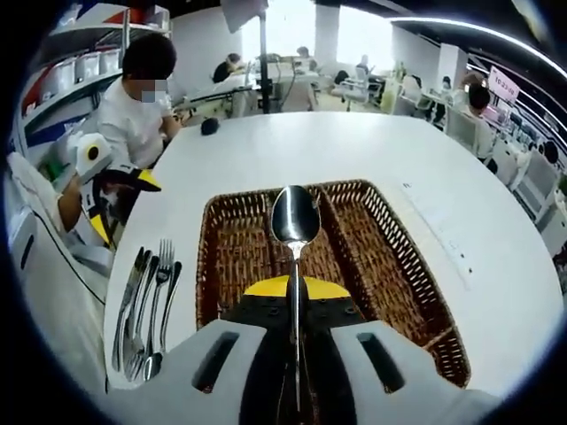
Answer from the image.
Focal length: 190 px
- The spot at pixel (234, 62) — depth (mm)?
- 2532 mm
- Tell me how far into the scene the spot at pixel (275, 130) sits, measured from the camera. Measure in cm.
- 55 cm
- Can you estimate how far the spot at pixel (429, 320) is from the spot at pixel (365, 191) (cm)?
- 22 cm
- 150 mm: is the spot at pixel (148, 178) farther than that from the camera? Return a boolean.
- True
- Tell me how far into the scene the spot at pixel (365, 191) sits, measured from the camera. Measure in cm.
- 29 cm
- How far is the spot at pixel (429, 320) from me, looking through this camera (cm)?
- 15 cm
